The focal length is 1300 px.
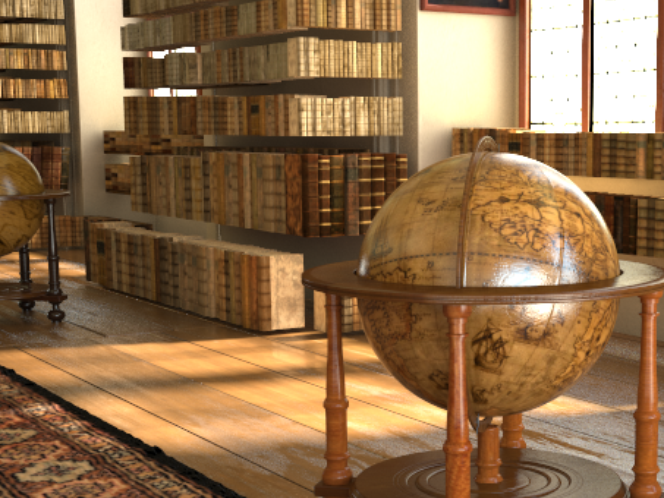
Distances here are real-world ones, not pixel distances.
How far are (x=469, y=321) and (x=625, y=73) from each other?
546 centimetres

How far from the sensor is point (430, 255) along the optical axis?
408 cm

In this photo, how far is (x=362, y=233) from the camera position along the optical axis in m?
9.56

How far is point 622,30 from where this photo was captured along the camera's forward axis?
29.7 feet

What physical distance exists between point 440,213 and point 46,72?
554 inches

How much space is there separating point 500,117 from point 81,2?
8029mm

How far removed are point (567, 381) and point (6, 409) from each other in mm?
3694

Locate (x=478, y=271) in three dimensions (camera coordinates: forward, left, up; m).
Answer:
(4.02, -0.45, -0.07)

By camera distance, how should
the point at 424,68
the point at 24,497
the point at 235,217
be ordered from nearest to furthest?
the point at 24,497, the point at 424,68, the point at 235,217

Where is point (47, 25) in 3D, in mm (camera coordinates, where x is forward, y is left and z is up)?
(16440, 3397, 2681)

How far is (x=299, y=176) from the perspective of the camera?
9.40 metres

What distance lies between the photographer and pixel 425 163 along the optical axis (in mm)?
9851

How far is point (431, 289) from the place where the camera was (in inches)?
156

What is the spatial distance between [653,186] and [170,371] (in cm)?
349

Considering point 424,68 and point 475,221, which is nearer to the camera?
point 475,221

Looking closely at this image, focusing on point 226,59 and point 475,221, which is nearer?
point 475,221

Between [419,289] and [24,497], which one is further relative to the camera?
[24,497]

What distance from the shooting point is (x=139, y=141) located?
51.3 ft

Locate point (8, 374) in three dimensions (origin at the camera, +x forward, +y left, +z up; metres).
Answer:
(7.95, 1.91, -0.75)

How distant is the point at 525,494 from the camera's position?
432 cm

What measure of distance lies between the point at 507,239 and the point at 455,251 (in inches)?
6.6

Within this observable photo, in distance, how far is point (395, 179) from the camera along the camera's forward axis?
9655 mm

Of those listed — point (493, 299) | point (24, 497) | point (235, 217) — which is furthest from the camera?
point (235, 217)
